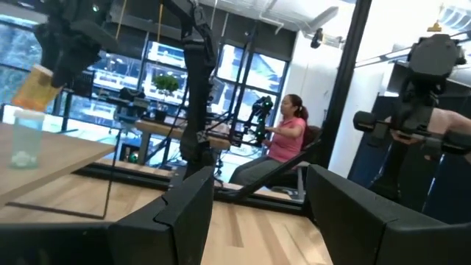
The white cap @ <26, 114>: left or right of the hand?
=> Left
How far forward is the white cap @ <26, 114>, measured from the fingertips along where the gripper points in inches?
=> About 5.9 inches
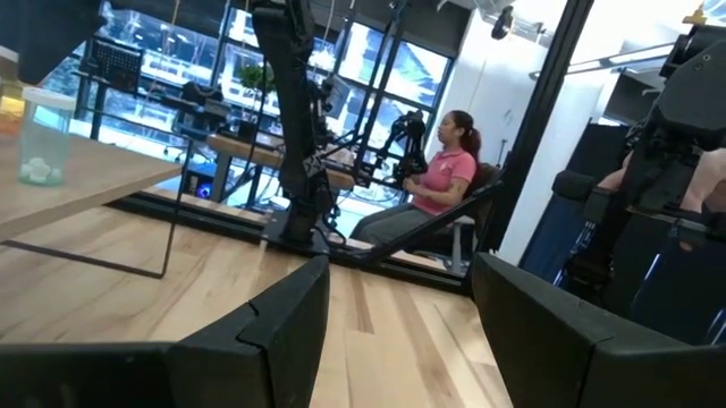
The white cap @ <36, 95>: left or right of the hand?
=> Left
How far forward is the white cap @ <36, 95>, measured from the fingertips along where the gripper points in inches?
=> About 5.8 inches
